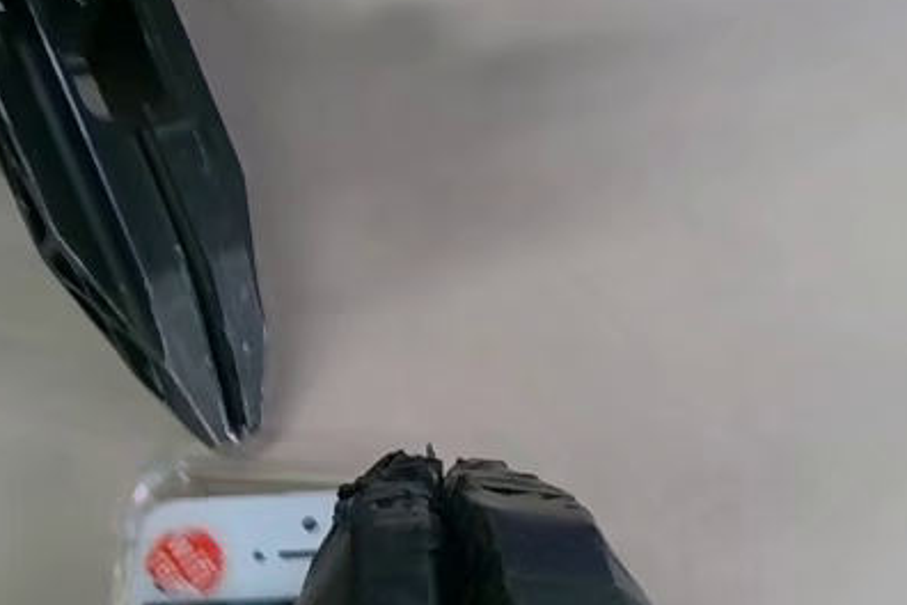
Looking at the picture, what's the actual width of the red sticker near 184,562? About 1.2 centimetres.
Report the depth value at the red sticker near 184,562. About 13.8 centimetres.
